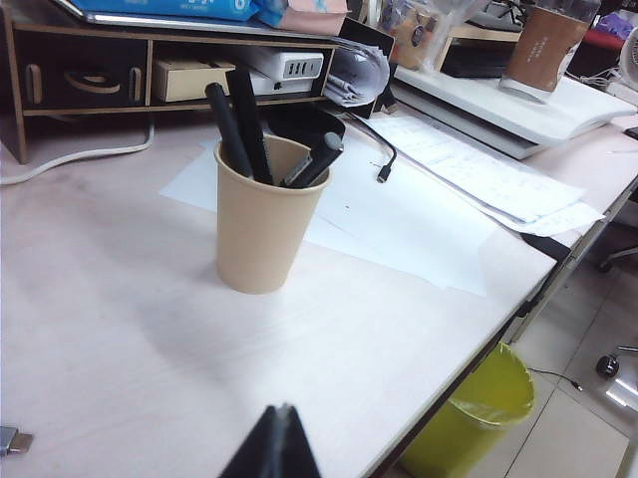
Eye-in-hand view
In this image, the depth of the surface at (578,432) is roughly 129 cm.
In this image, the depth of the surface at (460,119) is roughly 76 cm.
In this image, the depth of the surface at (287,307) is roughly 32 cm.
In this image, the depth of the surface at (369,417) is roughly 26 cm.
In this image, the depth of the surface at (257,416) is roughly 24 cm.
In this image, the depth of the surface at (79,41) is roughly 35 cm.
